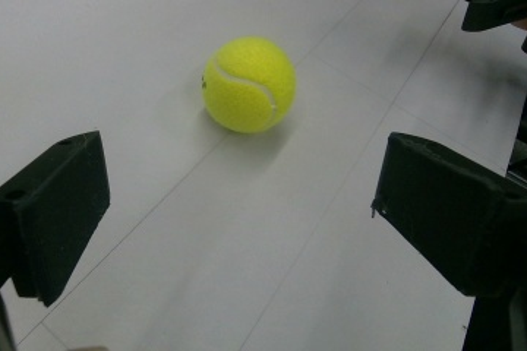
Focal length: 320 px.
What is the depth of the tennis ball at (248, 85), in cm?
20.9
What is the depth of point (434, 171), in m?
0.077
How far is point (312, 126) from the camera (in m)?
0.265
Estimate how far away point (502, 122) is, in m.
0.306
